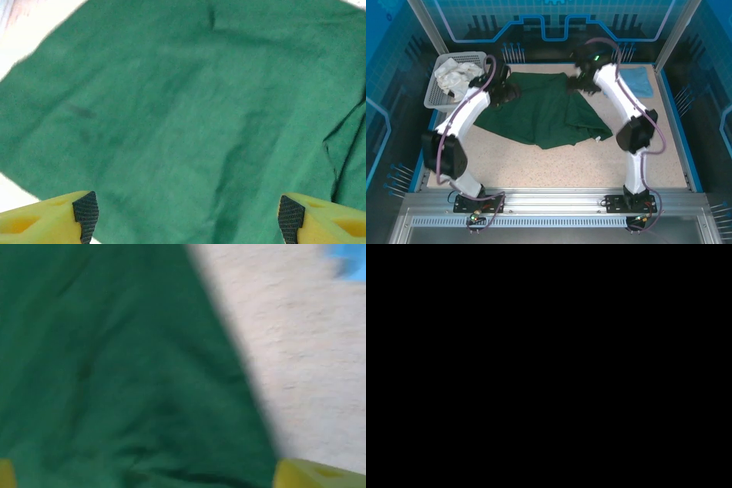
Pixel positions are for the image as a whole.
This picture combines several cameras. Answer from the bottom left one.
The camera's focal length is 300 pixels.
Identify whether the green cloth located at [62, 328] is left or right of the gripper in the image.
Left.
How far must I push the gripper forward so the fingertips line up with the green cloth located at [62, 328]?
Roughly 0.191 meters.
